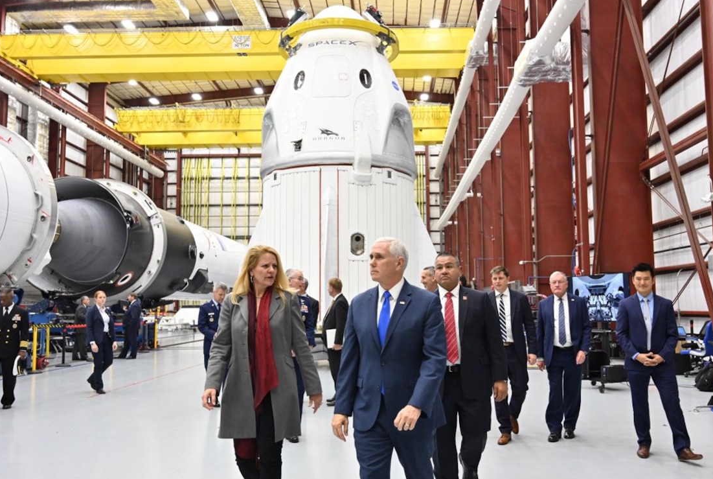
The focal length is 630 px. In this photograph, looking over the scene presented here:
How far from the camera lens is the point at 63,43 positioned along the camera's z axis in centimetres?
1790

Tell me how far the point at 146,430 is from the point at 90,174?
24409 millimetres

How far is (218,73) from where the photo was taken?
18628 millimetres

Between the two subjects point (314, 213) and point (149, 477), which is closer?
point (149, 477)

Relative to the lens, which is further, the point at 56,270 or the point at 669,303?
the point at 56,270

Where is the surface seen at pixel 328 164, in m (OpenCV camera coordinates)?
(-0.45, -1.20, 10.06)

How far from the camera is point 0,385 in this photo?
8915 millimetres

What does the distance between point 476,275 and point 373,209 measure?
15.4m

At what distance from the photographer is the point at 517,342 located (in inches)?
225

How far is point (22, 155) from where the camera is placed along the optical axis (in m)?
9.29

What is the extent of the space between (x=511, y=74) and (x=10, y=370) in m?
14.3

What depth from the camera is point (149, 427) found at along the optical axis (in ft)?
20.0

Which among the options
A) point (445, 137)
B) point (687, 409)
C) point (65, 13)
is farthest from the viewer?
point (445, 137)

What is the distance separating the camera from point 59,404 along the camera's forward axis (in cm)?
744

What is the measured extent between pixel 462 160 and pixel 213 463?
71.0 feet

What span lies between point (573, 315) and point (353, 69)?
623 cm

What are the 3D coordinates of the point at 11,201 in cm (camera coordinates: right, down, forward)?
(-475, -52, 860)

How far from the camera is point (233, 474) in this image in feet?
14.6

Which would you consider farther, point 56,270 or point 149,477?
point 56,270

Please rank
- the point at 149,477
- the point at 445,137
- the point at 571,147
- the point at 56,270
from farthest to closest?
the point at 445,137 > the point at 571,147 > the point at 56,270 > the point at 149,477

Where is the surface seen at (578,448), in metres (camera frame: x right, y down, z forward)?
(1.83, 1.73, 5.26)

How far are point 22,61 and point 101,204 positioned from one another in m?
9.42

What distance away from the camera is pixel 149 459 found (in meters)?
4.85
